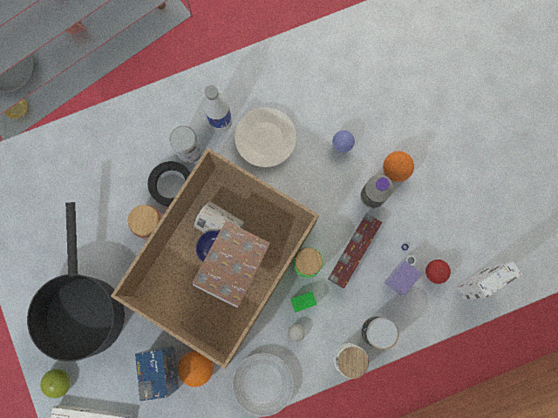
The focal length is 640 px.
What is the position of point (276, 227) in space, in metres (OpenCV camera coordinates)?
(-0.005, 0.047, 1.619)

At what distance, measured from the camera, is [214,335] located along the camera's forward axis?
62.17 inches

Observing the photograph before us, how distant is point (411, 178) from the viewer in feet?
5.38

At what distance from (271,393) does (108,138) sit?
76.3 centimetres

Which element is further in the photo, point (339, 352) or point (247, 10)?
point (247, 10)

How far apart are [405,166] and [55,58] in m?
1.41

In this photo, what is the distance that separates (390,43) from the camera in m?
1.70

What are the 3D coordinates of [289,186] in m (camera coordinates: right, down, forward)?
(0.026, -0.057, 1.638)

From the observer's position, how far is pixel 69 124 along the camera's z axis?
1666 millimetres

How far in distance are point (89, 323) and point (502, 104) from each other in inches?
46.82

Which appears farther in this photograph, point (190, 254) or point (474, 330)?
point (474, 330)

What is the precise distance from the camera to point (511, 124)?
1.66 metres

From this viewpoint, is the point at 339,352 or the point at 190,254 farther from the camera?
the point at 190,254

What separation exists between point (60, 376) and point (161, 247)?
15.05 inches

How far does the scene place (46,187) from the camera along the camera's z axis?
5.382ft

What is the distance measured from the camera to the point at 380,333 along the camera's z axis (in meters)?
1.47

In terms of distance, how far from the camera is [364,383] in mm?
2358

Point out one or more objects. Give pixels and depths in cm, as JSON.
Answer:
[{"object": "block", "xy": [403, 278], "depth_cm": 152.7}]
